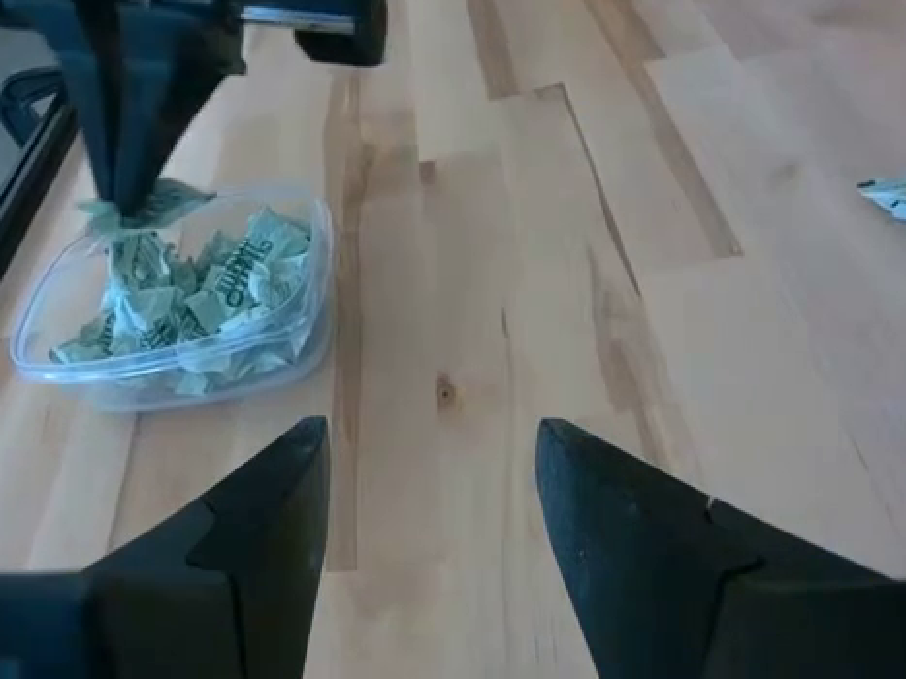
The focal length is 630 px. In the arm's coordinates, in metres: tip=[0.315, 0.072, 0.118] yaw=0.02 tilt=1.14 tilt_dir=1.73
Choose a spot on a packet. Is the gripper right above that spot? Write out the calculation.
Packet: at (179, 200)
Where the gripper would land: (524, 652)
Offset right in the image ≈ -0.104 m
Offset up in the image ≈ 0.157 m
Image right, in the arm's axes = (cos(yaw), sin(yaw)) = (cos(0.02), sin(0.02)) = (1.000, 0.020)
Image up, in the arm's axes = (-sin(yaw), cos(yaw)) = (-0.020, 1.000)
Move = offset right × image right + offset up × image up = -0.104 × (1.000, 0.020) + 0.157 × (-0.020, 1.000) = (-0.107, 0.155) m
Goal = tip + move = (0.315, 0.072) + (-0.107, 0.155) = (0.208, 0.227) m
Distance to move = √((-0.107)² + 0.155²) = 0.188 m
Lined up (within 0.02 m)? 0.188 ≥ 0.02, so no
